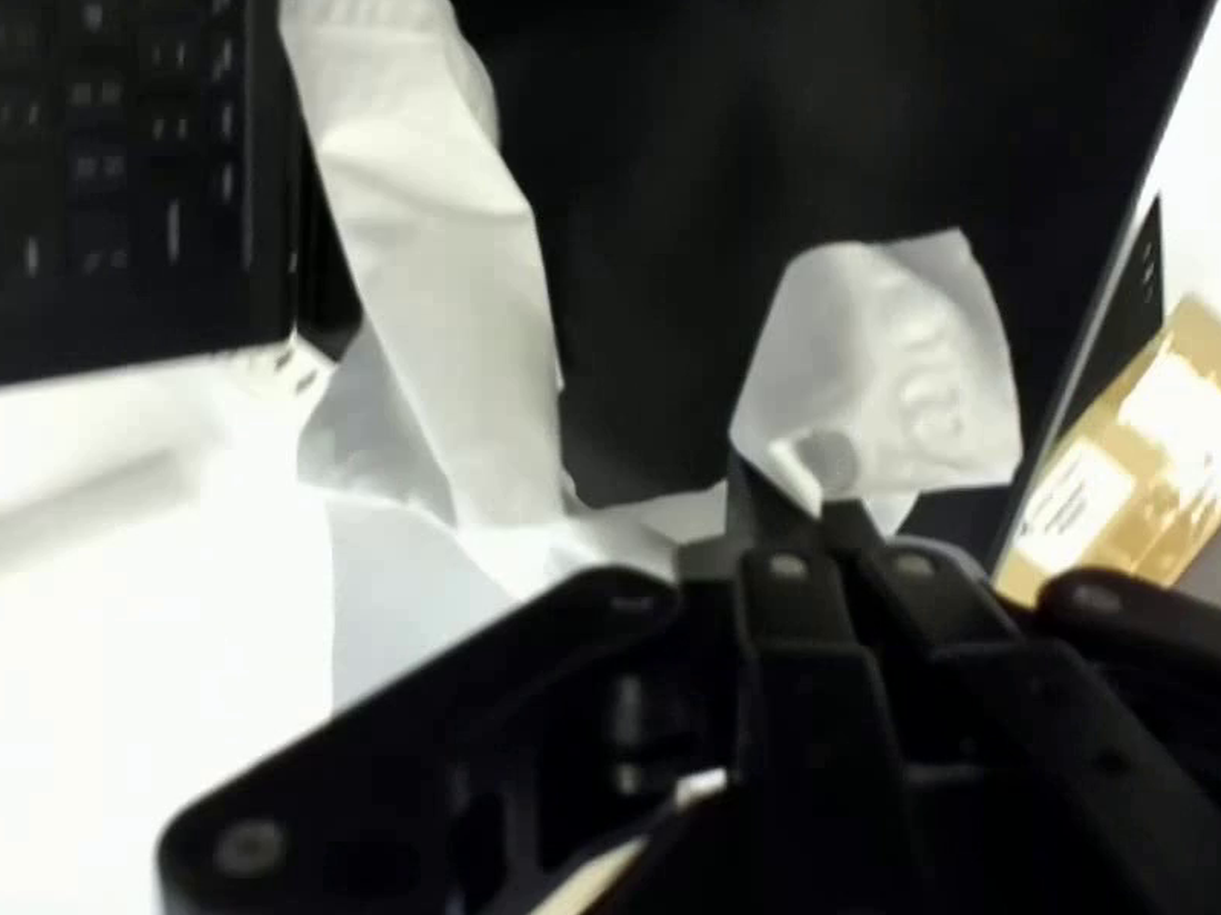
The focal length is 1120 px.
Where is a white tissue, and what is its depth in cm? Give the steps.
Position in the image: (877, 406)
Opposite edges: (738, 402), (1010, 370)
Size in the image = √((1010 - 738)² + (402 - 370)²) = 274 px
Actual size ≈ 3.8 cm
Distance = focal length × actual size / size in the image = 1120 × 3.8 / 274 = 15.5 cm
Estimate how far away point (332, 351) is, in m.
0.34
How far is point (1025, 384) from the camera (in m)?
0.18
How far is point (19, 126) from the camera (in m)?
0.27
